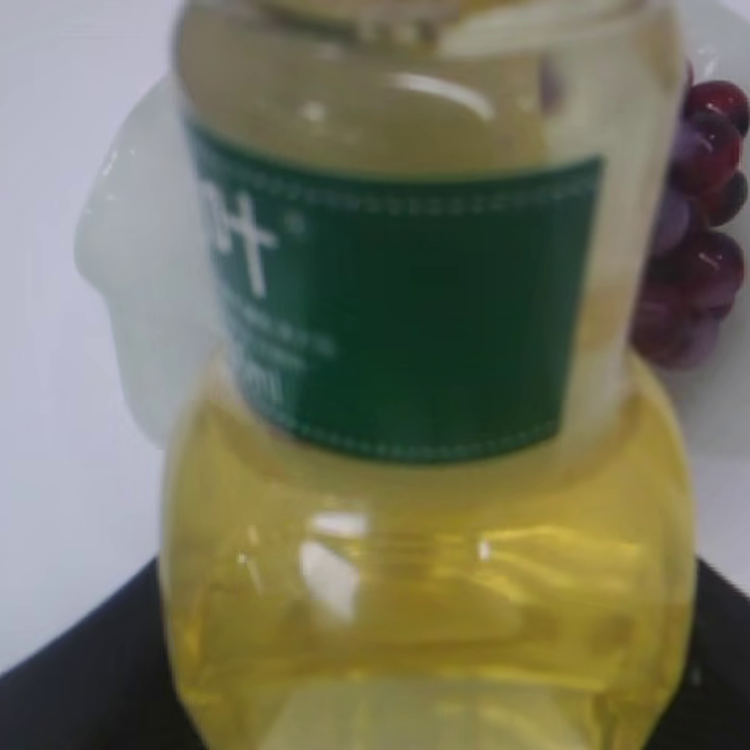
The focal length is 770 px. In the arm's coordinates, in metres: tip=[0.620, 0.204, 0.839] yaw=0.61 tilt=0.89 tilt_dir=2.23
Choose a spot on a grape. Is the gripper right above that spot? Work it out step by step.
Grape: pixel (710, 144)
Spot straight below the gripper: (440, 650)
Offset right in the image ≈ 0.069 m
Offset up in the image ≈ 0.103 m
Image right, in the arm's axes = (cos(yaw), sin(yaw)) = (cos(0.61), sin(0.61)) = (0.820, 0.573)
Image up, in the arm's axes = (-sin(yaw), cos(yaw)) = (-0.573, 0.820)
Move = offset right × image right + offset up × image up = 0.069 × (0.820, 0.573) + 0.103 × (-0.573, 0.820) = (-0.002, 0.124) m
New position = tip + move = (0.620, 0.204) + (-0.002, 0.124) = (0.618, 0.328) m
Length of the move = √((-0.002)² + 0.124²) = 0.124 m
Lined up (within 0.02 m)? 0.124 ≥ 0.02, so no
